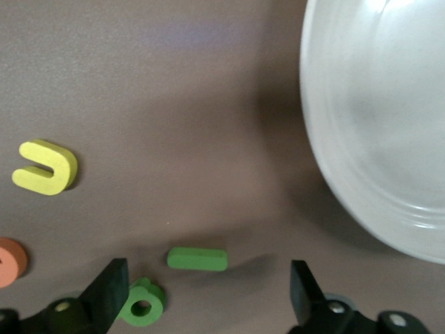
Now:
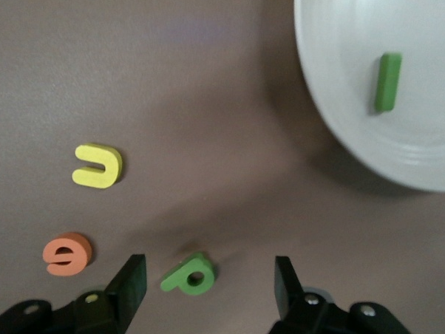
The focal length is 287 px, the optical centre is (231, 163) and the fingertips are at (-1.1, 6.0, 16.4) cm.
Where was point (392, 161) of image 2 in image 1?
[386, 218]
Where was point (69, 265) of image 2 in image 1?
out of view
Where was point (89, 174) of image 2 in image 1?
[33, 177]
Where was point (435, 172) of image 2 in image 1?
[432, 238]
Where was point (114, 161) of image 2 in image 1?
[66, 166]
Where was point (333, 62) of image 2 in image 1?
[338, 95]
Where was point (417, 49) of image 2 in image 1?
[436, 96]
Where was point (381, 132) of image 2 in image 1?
[380, 183]
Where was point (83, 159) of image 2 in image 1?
[28, 158]
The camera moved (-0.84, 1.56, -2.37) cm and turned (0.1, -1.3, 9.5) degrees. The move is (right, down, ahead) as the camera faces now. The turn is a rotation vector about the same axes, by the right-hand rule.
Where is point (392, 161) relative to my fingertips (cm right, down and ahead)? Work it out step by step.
Same point in image 1: (386, 218)
Lens distortion: small
Corrected for the turn = (386, 218) rotated by (-0.1, 1.3, -9.5) degrees = (402, 192)
Parallax in y = 192 - 161 = 31 px
Pixels from centre = 192 - 163 = 29 px
Depth = (focal length * move down - pixels from centre * move ahead) / parallax = (287 * 1.56 - 29 * (-2.37)) / 31 = (447.72 - (-68.73)) / 31 = 516.45 / 31 = 16.7 cm
Right of the camera = (x - centre x) * depth / focal length = (392 - 231) * 16.7 / 287 = 9.4 cm
Down from the camera = (y - centre y) * depth / focal length = (161 - 163) * 16.7 / 287 = -0.1 cm
From the fingertips = (right, down, depth) - fingertips = (9.4, -0.1, 16.7) - (-1.1, 6.0, 16.4) = (10.5, -6.1, 0.3) cm
Would the fingertips close on that exact spot? no
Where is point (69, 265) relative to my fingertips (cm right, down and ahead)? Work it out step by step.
Same point in image 1: out of view, so can't triangulate
Estimated depth: about 17.1 cm
Right of the camera: about -9.8 cm
Down from the camera: about 6.2 cm
From the fingertips = (right, down, depth) - fingertips = (-9.8, 6.2, 17.1) - (-1.1, 6.0, 16.4) = (-8.7, 0.2, 0.7) cm
Would the fingertips close on that exact spot? no
